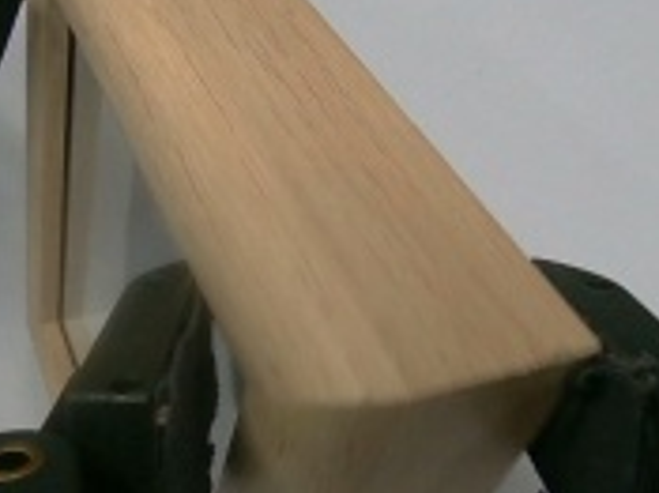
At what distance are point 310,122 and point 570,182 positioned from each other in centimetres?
19.7

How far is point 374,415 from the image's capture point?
70 mm

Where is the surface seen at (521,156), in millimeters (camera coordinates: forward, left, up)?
(275, -63, 29)

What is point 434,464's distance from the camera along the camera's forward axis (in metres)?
0.081

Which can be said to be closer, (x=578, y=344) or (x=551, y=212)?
(x=578, y=344)

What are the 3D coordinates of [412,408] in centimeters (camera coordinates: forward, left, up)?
(7.1, -0.7, -1.4)

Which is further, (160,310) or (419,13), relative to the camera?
(419,13)

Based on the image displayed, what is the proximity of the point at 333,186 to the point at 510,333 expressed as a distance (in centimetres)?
2.2

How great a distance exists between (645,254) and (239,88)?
0.192 meters

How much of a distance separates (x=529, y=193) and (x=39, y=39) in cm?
16.9

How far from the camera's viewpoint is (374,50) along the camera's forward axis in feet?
1.018

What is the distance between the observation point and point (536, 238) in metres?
0.251

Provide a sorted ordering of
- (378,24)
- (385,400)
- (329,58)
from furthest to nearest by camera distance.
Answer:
(378,24), (329,58), (385,400)

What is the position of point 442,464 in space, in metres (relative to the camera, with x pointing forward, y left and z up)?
(0.082, -0.011, -0.022)

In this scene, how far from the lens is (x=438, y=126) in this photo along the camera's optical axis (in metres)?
0.283

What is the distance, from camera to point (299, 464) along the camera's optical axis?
75mm

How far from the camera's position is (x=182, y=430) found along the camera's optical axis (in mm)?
76

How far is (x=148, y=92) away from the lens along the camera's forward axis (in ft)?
0.286

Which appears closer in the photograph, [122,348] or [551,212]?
[122,348]

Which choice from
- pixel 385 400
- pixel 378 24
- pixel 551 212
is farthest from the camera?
pixel 378 24

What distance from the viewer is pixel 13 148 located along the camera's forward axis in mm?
268

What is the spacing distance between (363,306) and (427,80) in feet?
0.774
